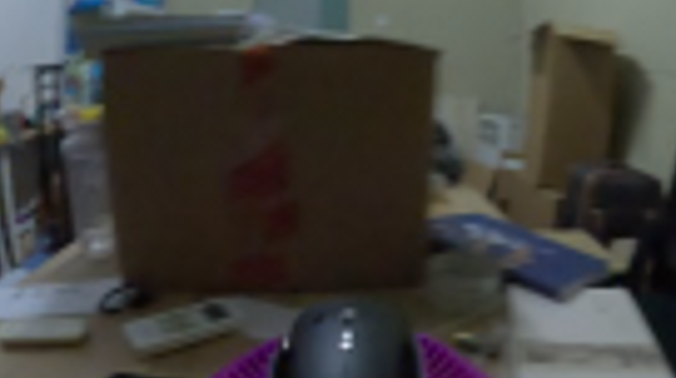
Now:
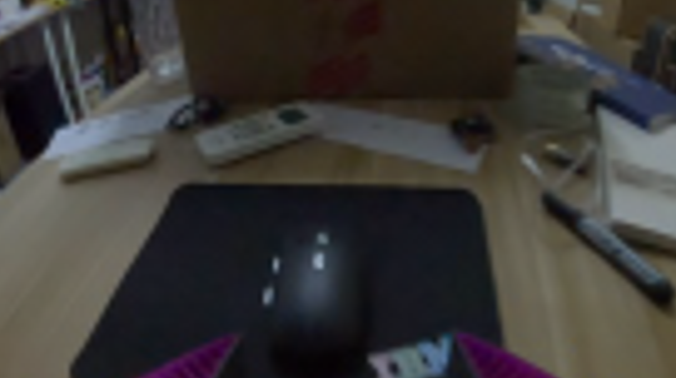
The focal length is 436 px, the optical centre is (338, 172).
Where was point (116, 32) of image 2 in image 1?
[51, 179]
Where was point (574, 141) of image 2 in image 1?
[483, 327]
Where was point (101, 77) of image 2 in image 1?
[34, 221]
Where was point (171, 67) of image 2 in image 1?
[102, 243]
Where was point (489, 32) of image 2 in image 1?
[403, 226]
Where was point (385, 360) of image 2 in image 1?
out of view
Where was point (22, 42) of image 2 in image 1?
out of view
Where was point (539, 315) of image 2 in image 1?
out of view
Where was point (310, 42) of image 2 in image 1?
[233, 238]
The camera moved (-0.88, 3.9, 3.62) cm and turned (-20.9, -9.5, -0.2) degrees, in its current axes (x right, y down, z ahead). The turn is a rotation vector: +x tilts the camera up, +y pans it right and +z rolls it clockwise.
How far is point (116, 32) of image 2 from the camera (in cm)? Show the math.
Same point in image 1: (51, 179)
Lens distortion: too large to triangulate
Estimated depth ≈ 238.9 cm
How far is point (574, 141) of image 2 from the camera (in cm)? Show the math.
Same point in image 1: (483, 327)
Lens distortion: too large to triangulate
Estimated depth ≈ 42.0 cm
